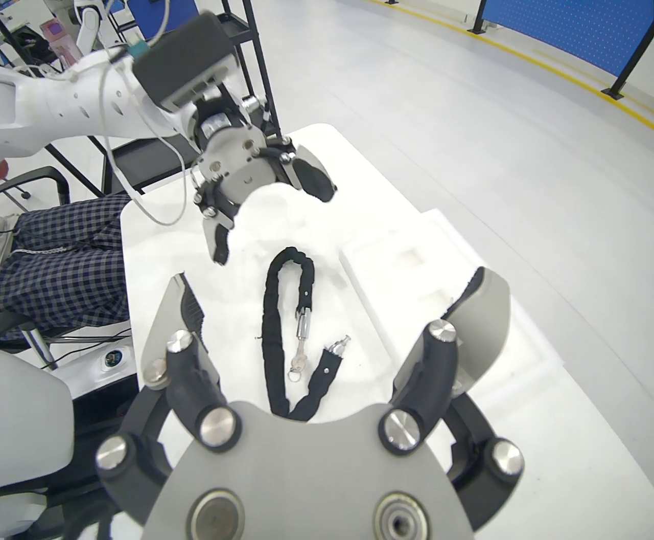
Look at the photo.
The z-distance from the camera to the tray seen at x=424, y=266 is 40 centimetres.
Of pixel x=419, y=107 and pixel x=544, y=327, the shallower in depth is pixel x=544, y=327.
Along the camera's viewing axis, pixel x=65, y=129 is 29 centimetres out.
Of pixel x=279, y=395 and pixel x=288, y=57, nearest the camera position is pixel x=279, y=395.
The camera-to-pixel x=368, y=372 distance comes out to 36 centimetres.
